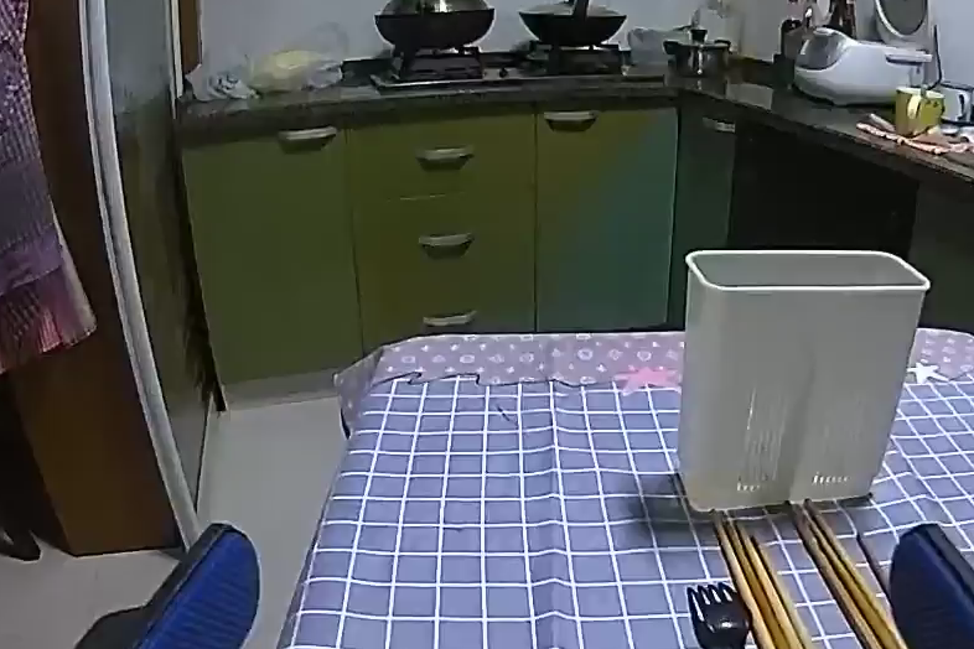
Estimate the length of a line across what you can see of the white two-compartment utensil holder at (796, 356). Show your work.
Physical size ≈ 16.4 cm
Opposite edges: (796, 499), (808, 251)
Size in pixels = √((808 − 796)² + (499 − 251)²) = 248 px
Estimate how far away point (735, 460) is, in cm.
47.0
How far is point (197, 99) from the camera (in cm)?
174.9
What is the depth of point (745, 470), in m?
0.474
